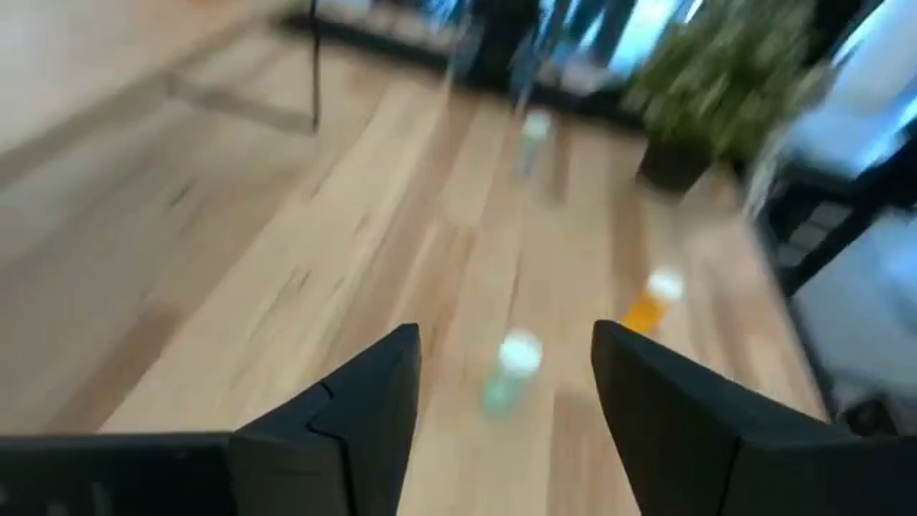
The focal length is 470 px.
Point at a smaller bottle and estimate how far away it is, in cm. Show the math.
Location: (520, 349)
Endpoints: (496, 366), (527, 382)
Size in the image = sqrt((527 - 496)^2 + (382 - 366)^2) = 35 px
Physical size ≈ 2.1 cm
Distance from the camera = focal length * physical size / size in the image = 470 * 2.1 / 35 = 28.2 cm
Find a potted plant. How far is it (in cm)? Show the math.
Location: (724, 83)
Endpoints: (669, 28), (767, 134)
Size in the image = sqrt((767 - 669)^2 + (134 - 28)^2) = 144 px
Physical size ≈ 14.3 cm
Distance from the camera = focal length * physical size / size in the image = 470 * 14.3 / 144 = 46.7 cm
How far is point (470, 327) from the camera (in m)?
0.369
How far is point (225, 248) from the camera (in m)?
0.372
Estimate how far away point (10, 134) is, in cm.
20.2
